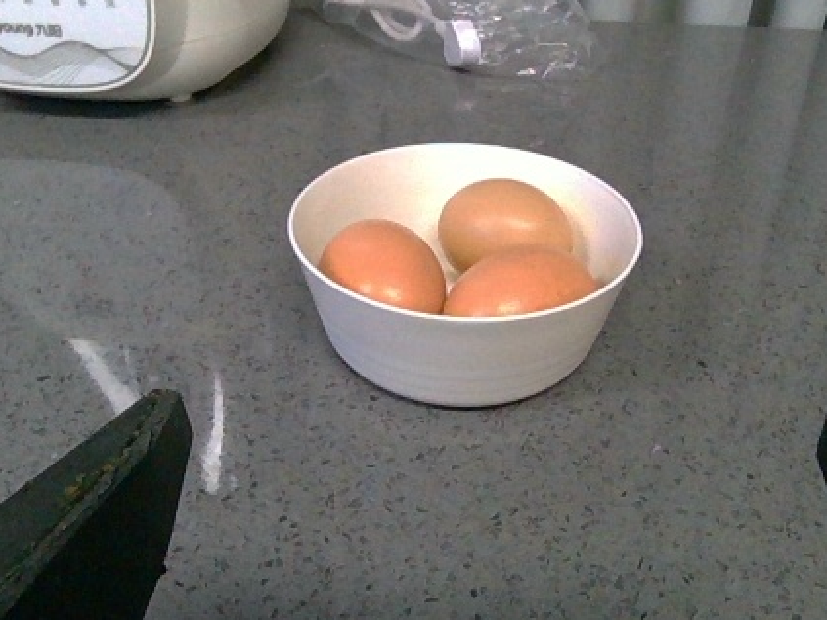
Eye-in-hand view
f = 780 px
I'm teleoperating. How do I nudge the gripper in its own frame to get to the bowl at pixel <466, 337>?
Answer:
0.3 centimeters right, 6.6 centimeters down, 10.3 centimeters forward.
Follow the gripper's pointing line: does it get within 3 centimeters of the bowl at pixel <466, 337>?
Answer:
No.
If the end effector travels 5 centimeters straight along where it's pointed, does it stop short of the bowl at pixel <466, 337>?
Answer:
Yes.
